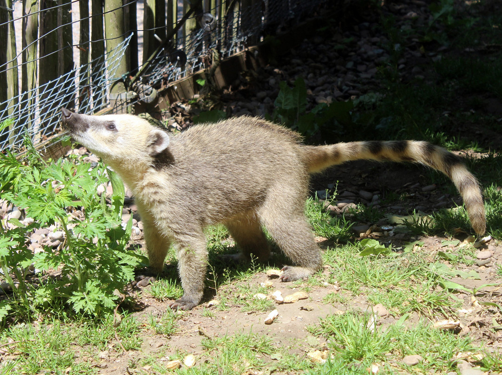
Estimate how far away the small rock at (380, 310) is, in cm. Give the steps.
Opposite edges: (376, 304), (387, 315)
True size ≈ 11.0 cm
Apparent size = √((387 - 376)² + (315 - 304)²) = 16 px
Focal length ≈ 480 px
Depth = focal length × true size / apparent size = 480 × 11.0 / 16 = 330.0 cm
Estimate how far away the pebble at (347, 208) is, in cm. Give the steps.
Opposite edges: (339, 211), (356, 204)
True size ≈ 19.0 cm
Apparent size = √((356 - 339)² + (211 - 204)²) = 18 px
Depth = focal length × true size / apparent size = 480 × 19.0 / 18 = 506.7 cm
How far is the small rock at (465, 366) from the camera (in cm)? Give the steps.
Opposite edges: (459, 370), (471, 364)
True size ≈ 8.0 cm
Apparent size = √((471 - 459)² + (370 - 364)²) = 13 px
Depth = focal length × true size / apparent size = 480 × 8.0 / 13 = 295.4 cm
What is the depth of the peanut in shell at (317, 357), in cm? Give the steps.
Opposite edges: (306, 355), (328, 356)
True size ≈ 13.4 cm
Apparent size = √((328 - 306)² + (356 - 355)²) = 22 px
Depth = focal length × true size / apparent size = 480 × 13.4 / 22 = 292.4 cm
